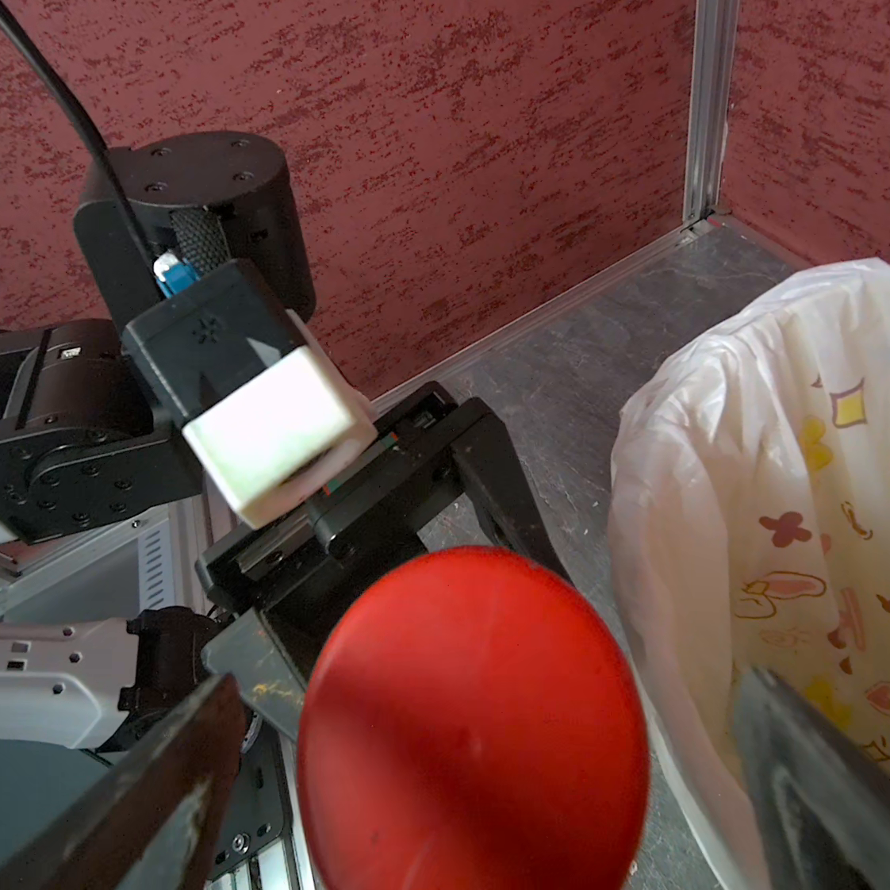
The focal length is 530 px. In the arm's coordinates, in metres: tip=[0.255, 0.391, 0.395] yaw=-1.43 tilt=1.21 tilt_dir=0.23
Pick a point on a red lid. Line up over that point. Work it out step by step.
Red lid: at (474, 728)
Where the gripper would land: (486, 708)
Gap right in the picture ≈ -0.002 m
Gap up in the picture ≈ -0.003 m
Picture right, in the arm's axes = (cos(yaw), sin(yaw)) = (cos(-1.43), sin(-1.43)) = (0.140, -0.990)
Picture up, in the arm's axes = (-sin(yaw), cos(yaw)) = (0.990, 0.140)
Move = gap right * picture right + gap up * picture up = -0.002 * (0.140, -0.990) + (-0.003) * (0.990, 0.140) = (-0.003, 0.002) m
Goal = tip + move = (0.255, 0.391) + (-0.003, 0.002) = (0.252, 0.393) m
Length of the move = sqrt((-0.003)^2 + 0.002^2) = 0.004 m
Lined up before moving (within 0.02 m)? 0.004 < 0.02, so yes
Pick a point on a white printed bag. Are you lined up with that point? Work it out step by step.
White printed bag: at (884, 513)
Where the gripper would land: (486, 708)
Gap right in the picture ≈ 0.163 m
Gap up in the picture ≈ 0.116 m
Picture right, in the arm's axes = (cos(yaw), sin(yaw)) = (cos(-1.43), sin(-1.43)) = (0.140, -0.990)
Picture up, in the arm's axes = (-sin(yaw), cos(yaw)) = (0.990, 0.140)
Move = gap right * picture right + gap up * picture up = 0.163 * (0.140, -0.990) + 0.116 * (0.990, 0.140) = (0.138, -0.145) m
Goal = tip + move = (0.255, 0.391) + (0.138, -0.145) = (0.393, 0.246) m
Length of the move = sqrt(0.138^2 + (-0.145)^2) = 0.200 m
Lined up (within 0.02 m)? 0.200 >= 0.02, so no
